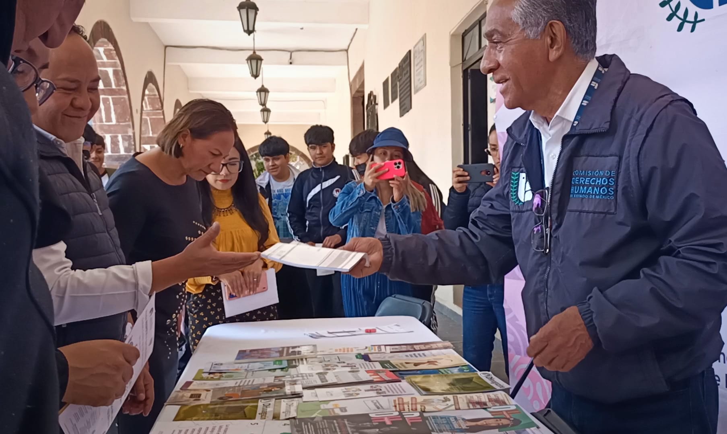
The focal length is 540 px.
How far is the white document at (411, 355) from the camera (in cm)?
154.7
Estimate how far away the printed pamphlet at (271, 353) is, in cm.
161.1
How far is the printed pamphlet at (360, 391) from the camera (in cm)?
124.8
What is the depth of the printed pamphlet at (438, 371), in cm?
138.9
